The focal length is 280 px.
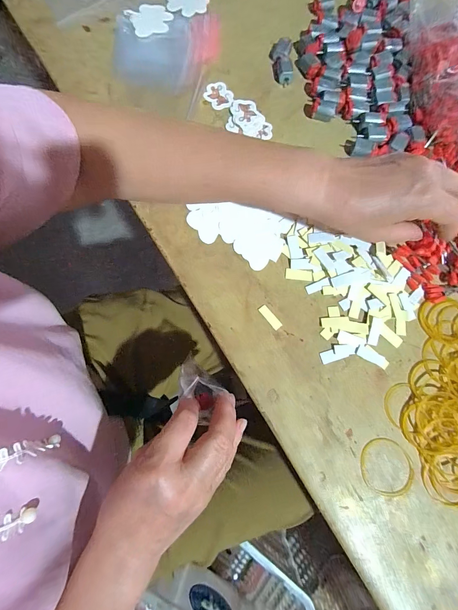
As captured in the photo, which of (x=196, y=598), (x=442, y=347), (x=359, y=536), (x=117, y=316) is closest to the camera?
(x=359, y=536)

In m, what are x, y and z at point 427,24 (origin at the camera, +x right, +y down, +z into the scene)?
(0.255, -0.358, 0.352)

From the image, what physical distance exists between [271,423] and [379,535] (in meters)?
0.131

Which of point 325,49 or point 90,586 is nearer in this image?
point 90,586

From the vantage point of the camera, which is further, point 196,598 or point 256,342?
point 196,598

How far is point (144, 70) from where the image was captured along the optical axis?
36.5 centimetres

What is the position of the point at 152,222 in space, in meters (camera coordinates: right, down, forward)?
(-0.086, -0.093, 0.320)

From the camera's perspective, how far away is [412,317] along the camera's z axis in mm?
290

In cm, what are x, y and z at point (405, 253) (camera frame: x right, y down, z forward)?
(19.4, -5.6, 30.4)

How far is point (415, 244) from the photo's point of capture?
0.298m

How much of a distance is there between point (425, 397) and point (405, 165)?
215mm

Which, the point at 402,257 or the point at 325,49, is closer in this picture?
the point at 402,257

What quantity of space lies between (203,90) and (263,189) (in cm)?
22.9

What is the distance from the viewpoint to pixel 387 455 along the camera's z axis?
0.262 meters

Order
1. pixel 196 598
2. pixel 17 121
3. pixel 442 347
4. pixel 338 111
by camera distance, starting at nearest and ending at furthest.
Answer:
pixel 17 121
pixel 442 347
pixel 338 111
pixel 196 598

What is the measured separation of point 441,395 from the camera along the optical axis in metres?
0.269

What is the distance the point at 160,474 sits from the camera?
0.669ft

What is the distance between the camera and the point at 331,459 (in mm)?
264

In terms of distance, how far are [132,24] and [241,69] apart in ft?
0.515

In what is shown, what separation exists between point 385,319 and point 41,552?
0.364m

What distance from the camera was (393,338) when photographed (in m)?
0.285

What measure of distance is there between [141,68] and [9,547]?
510mm

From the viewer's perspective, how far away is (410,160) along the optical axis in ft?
0.724
